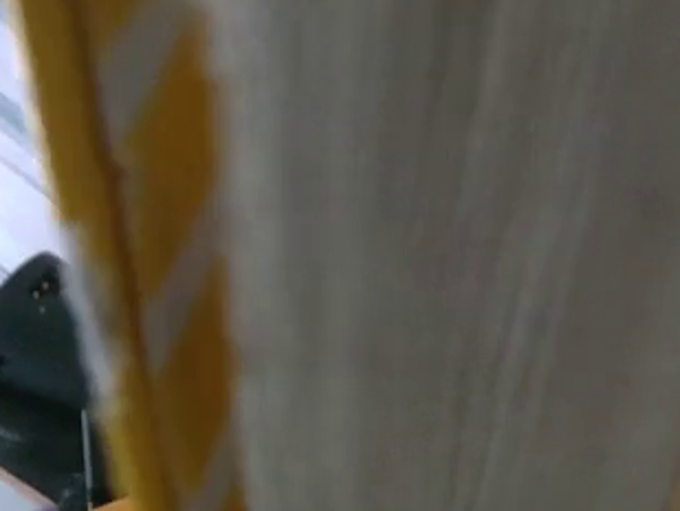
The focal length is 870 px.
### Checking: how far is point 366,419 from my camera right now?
Approx. 5.4 centimeters

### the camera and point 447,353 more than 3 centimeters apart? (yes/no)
Yes

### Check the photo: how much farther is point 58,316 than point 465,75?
Approx. 24.6 centimeters

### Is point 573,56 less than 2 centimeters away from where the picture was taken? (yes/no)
No

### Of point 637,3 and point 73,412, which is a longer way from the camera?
Point 73,412

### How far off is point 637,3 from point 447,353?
Approx. 2.2 centimeters

